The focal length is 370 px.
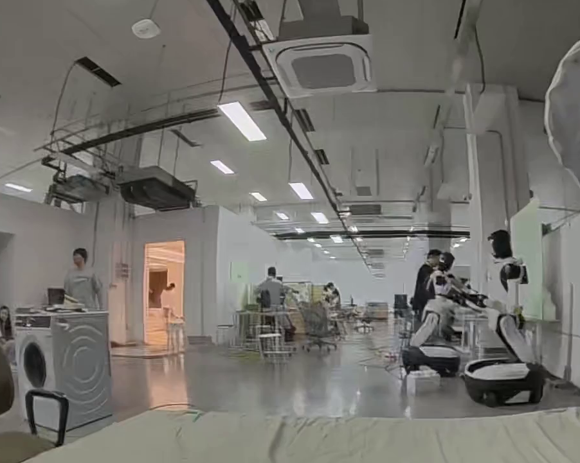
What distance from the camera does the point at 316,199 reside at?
864.2 cm

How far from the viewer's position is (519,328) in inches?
106.76

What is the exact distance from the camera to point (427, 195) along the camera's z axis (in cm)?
802.9

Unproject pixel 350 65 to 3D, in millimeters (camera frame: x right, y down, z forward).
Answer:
(549, -1730, 3560)

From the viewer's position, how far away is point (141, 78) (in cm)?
649.4

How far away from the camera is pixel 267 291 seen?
6688 mm

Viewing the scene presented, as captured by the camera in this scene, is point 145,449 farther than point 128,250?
No

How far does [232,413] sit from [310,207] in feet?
24.888

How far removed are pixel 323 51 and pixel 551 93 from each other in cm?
259.9

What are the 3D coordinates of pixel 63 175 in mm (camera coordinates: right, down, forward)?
(-4700, -1405, 6850)

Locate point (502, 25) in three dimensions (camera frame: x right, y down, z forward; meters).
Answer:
(2.943, -3.371, 4.484)

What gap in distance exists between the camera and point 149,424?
110.7 centimetres

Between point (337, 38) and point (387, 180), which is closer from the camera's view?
point (337, 38)

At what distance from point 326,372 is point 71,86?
23.655 feet

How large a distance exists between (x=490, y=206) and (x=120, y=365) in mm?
6737

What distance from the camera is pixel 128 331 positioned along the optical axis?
24.240 feet

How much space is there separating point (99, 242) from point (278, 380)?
215.47 inches

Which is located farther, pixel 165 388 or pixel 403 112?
pixel 403 112

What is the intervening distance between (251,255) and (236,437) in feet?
24.052

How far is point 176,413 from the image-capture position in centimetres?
123.9

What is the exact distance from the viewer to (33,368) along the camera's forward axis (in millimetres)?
2200

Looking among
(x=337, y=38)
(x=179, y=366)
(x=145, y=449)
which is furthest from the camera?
(x=179, y=366)

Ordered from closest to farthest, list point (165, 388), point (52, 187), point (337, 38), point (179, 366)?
point (337, 38) < point (165, 388) < point (179, 366) < point (52, 187)
